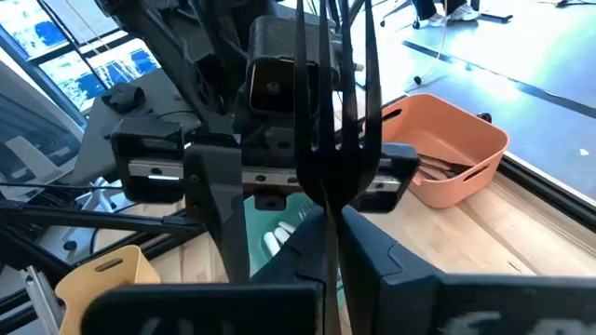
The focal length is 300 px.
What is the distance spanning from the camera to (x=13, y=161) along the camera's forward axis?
158.9cm

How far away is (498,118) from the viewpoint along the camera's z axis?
1.755 metres

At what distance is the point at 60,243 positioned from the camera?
1899mm

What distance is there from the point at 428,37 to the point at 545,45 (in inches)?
34.73

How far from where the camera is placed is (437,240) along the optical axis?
1.399ft

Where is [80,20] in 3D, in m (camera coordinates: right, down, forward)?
(-1.706, -1.125, 2.281)

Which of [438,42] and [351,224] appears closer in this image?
[351,224]

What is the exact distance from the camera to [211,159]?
6.23 inches

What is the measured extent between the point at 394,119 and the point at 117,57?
9.252 ft

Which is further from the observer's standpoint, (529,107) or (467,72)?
(467,72)

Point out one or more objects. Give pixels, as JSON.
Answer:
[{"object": "black fork", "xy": [332, 171]}]

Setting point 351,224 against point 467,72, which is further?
point 467,72

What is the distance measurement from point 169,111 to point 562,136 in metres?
1.840

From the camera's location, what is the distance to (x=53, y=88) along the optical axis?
2777 millimetres

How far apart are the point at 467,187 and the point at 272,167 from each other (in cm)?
35.1

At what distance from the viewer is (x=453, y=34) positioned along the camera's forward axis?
2628mm

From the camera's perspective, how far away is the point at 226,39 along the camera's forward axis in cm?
21.1

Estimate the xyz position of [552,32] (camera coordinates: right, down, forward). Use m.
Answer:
(1.845, -1.004, 2.221)
